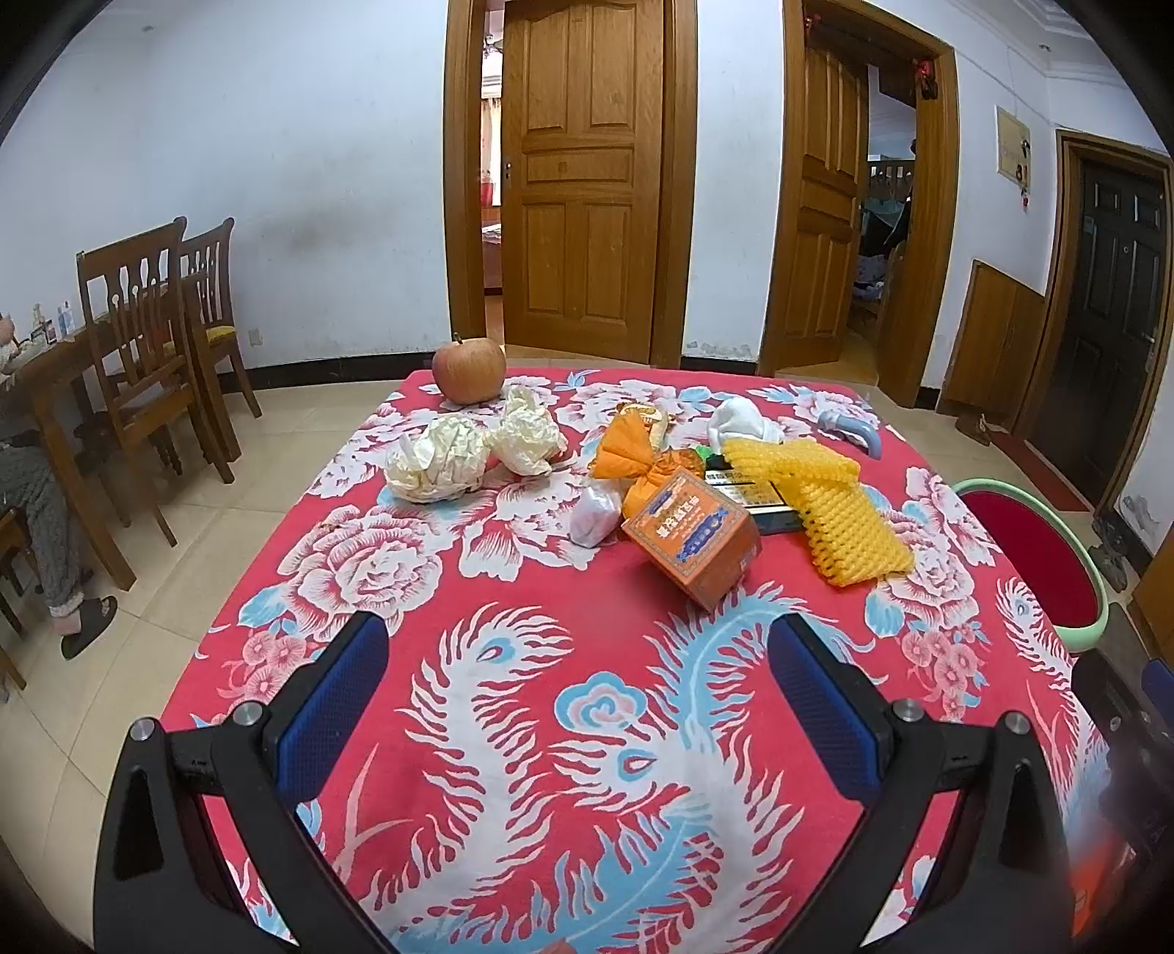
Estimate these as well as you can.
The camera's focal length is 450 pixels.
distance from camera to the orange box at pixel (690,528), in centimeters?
About 20.0 cm.
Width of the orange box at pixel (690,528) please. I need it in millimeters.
Around 58 mm across.
